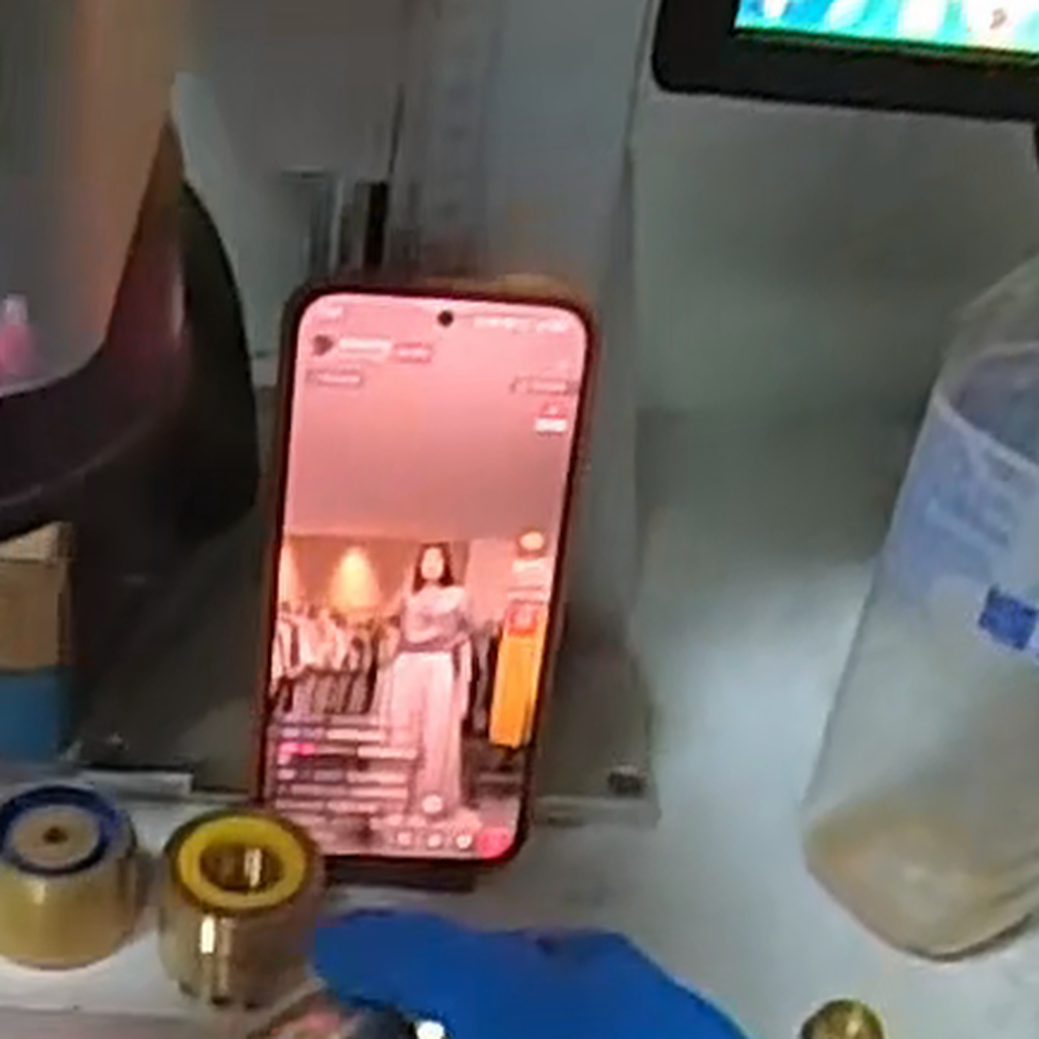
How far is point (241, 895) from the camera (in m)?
0.431
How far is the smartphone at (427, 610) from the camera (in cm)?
45.1
